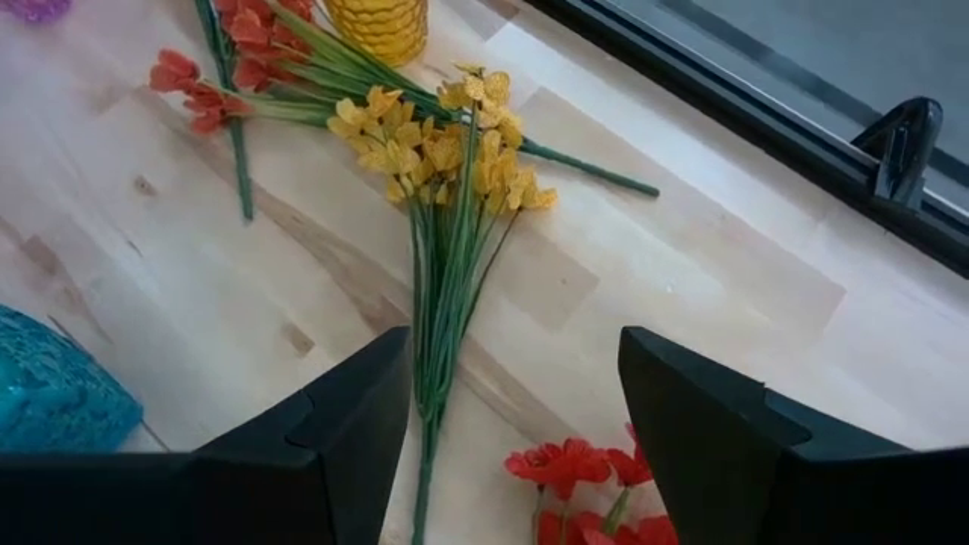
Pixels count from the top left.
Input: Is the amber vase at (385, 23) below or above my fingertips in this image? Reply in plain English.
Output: In the image, the amber vase at (385, 23) is above the fingertips.
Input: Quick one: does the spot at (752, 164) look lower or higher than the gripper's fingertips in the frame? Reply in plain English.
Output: The spot at (752, 164) is higher in the frame.
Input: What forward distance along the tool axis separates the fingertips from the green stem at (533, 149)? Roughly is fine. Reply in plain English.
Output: 0.22 m or so.
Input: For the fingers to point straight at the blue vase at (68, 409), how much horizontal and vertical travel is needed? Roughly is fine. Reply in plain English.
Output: 0.17 m left and 0.06 m down, then it's aligned.
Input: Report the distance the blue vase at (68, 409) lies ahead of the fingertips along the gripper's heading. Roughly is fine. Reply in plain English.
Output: I'd say 0.06 m.
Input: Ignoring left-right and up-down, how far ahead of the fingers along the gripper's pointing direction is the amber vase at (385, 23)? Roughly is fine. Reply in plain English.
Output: 0.24 m in the pointing direction.
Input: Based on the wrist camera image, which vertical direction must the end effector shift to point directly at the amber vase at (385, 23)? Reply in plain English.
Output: Looks like up.
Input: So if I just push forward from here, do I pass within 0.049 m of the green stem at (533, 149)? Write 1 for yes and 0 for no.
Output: 1
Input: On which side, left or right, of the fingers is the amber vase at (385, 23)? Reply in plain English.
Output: I'm going with left.
